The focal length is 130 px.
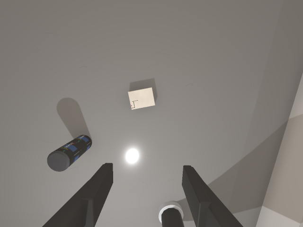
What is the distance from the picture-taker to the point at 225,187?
47.8 cm

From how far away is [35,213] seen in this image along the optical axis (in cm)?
47.2

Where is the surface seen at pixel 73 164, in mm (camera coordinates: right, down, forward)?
(-269, 178, 450)

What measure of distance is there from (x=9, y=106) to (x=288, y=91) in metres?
0.914

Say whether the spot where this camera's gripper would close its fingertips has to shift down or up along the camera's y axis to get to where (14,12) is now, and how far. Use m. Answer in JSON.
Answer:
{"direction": "up", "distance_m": 0.349}

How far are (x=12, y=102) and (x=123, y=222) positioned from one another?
0.563 metres

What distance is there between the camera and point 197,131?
44.6 cm

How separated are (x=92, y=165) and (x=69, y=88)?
27.1cm

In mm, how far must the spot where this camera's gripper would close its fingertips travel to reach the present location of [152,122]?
323

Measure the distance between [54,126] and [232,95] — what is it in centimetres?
59.8

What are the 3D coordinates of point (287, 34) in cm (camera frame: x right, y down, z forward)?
(42.8, -24.8, 41.0)

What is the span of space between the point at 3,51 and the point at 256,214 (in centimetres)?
103.1

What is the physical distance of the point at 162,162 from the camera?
45.8 cm

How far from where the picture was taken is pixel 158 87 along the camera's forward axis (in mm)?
422

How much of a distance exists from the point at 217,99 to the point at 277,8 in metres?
0.324

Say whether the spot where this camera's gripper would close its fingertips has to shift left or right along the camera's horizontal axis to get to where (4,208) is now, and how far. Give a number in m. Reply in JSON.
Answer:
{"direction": "left", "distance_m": 0.521}

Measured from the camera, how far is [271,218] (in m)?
0.456

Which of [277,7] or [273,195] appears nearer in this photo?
[277,7]

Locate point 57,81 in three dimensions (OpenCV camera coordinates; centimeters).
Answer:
(-29.6, -9.9, 41.1)

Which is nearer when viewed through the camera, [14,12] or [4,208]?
[14,12]

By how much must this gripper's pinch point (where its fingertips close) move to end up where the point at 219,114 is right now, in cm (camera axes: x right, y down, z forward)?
(23.2, -5.1, 32.4)

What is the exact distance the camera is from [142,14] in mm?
391

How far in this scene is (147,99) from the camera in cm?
39.7

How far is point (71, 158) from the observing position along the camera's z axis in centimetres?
32.1
